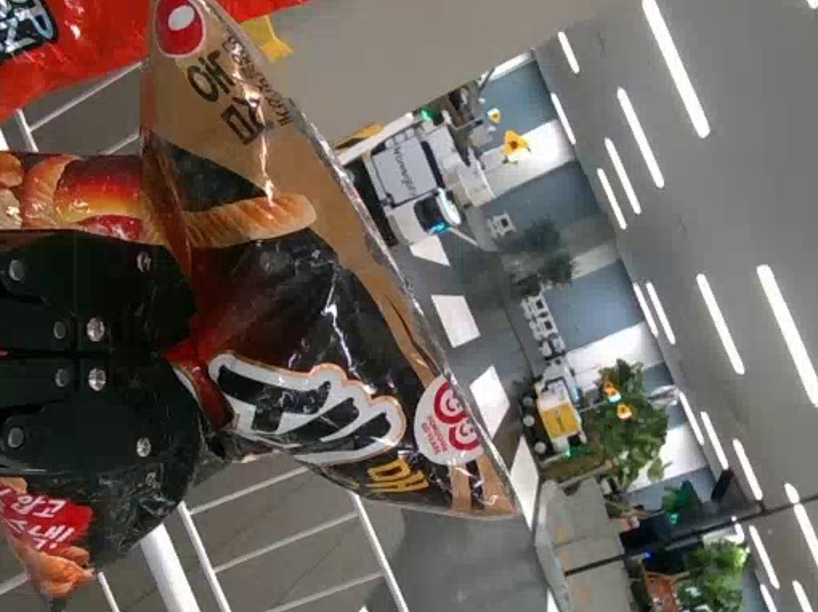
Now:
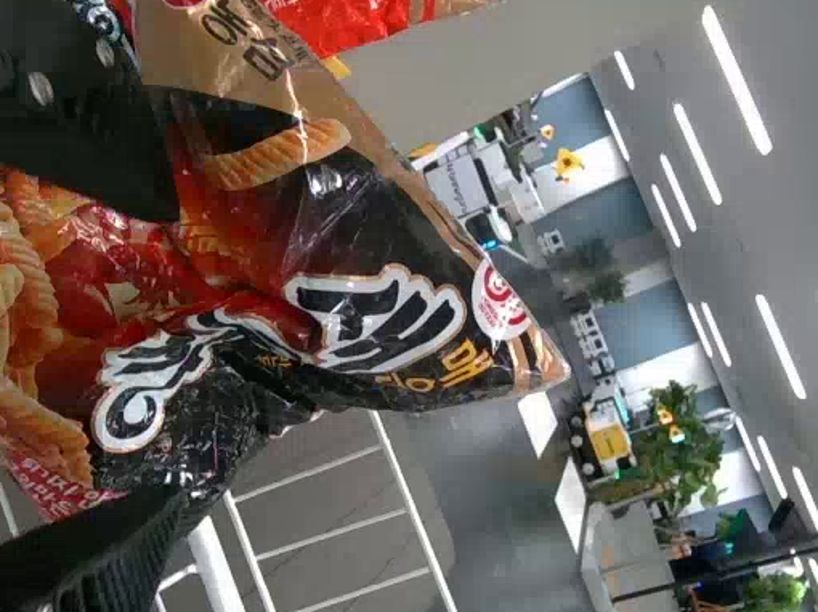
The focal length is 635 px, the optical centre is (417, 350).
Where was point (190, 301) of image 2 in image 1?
moved
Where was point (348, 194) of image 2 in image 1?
moved
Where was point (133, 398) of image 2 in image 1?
moved
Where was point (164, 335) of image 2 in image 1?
moved
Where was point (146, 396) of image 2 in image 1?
moved
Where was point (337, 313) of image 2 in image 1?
moved
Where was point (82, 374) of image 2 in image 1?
moved
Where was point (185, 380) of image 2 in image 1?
moved
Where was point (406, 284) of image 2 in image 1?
moved
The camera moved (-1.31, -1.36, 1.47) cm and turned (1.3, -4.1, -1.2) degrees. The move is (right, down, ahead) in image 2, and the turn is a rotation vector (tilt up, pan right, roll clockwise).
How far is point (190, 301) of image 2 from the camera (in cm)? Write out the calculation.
Same point in image 1: it moved, so can't triangulate
Depth by eye ≈ 17.5 cm
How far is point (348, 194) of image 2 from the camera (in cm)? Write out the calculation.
Same point in image 1: it moved, so can't triangulate
Depth by eye ≈ 13.8 cm
